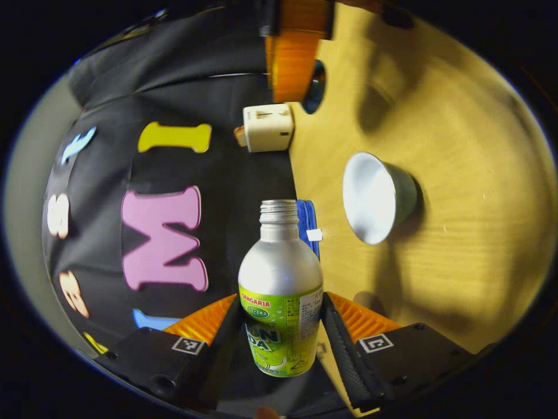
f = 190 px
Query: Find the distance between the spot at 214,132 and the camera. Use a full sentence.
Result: Measured from the camera, the spot at 214,132 is 647mm away.
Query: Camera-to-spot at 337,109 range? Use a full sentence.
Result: The camera is separated from the spot at 337,109 by 266mm.
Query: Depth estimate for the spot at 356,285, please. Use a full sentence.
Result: Along the camera's viewing axis, the spot at 356,285 is 262mm out.
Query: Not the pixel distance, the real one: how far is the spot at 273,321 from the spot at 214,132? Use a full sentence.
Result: The direct distance between the spot at 273,321 and the spot at 214,132 works out to 737mm.
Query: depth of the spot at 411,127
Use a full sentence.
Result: The camera sees the spot at 411,127 at a depth of 126mm.
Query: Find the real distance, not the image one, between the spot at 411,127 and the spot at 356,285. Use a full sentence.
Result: The segment joining the spot at 411,127 and the spot at 356,285 has a length of 266mm.
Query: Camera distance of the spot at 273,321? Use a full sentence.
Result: The distance between the camera and the spot at 273,321 comes out to 98mm.
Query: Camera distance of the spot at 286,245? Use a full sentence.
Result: Looking through the camera, the spot at 286,245 is about 115mm away.
